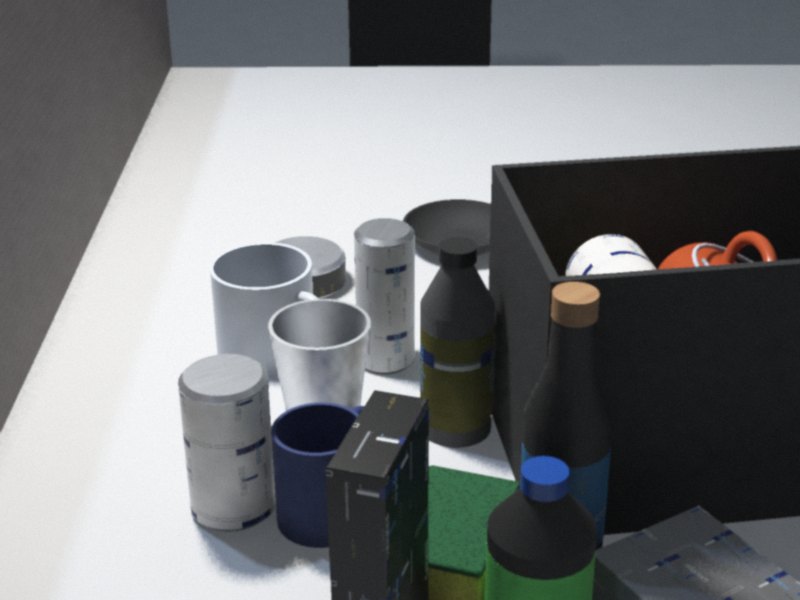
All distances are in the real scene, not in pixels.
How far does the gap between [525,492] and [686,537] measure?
0.163 metres

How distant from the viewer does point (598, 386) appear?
0.895 meters

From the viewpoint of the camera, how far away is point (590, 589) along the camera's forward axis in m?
0.877

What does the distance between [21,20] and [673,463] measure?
0.686 m

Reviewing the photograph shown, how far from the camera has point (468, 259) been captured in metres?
1.057

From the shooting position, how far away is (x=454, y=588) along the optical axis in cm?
94.4

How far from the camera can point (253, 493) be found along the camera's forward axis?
101.4cm

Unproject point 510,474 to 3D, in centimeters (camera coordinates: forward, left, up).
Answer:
(108.9, -8.9, -14.0)

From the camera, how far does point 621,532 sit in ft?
3.353

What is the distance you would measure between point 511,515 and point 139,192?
85.0 cm

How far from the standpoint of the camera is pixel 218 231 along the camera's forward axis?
4.864 ft

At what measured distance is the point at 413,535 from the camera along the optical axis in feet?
2.890

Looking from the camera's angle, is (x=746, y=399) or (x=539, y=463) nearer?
(x=539, y=463)

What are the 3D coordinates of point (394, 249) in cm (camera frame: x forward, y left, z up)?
(116.0, 0.5, 4.3)

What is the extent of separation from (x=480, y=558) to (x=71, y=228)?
25.21 inches

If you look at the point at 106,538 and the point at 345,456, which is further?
the point at 106,538

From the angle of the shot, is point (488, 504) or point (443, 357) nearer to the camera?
point (488, 504)
